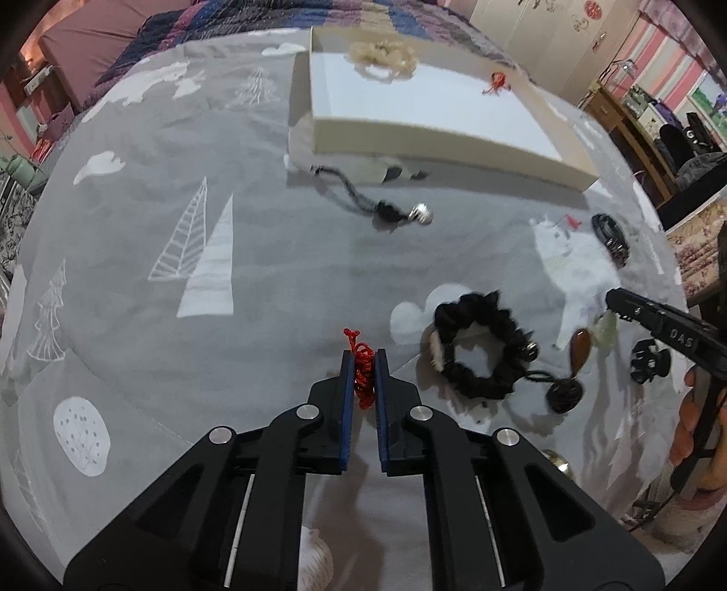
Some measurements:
Q: Estimate the camera's range to the point at (x=178, y=483).
A: That's 4.2 centimetres.
Q: I'd like the distance from the camera to the point at (x=392, y=224).
A: Roughly 17.8 centimetres from the viewpoint.
Q: What is the direct line distance between the point at (x=178, y=483) and the point at (x=298, y=432)?
A: Straight line: 3.5 centimetres.
Q: i need the depth for the point at (x=495, y=110)
A: About 27.3 centimetres.
Q: what depth is the point at (x=298, y=432) at
A: The camera is 6.5 centimetres from the point at (x=298, y=432).
Q: If you stretched a string from the point at (x=564, y=115) straight to the point at (x=298, y=280), how long would it be?
A: I'd say 55.8 centimetres.
